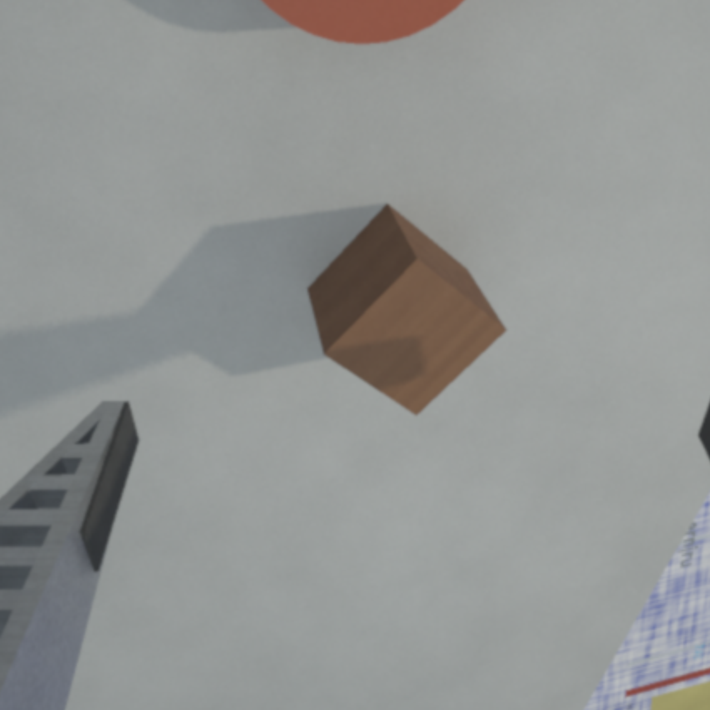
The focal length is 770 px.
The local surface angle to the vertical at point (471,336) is 90 deg.
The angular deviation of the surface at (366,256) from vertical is 0 deg.
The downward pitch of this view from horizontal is 54 deg.
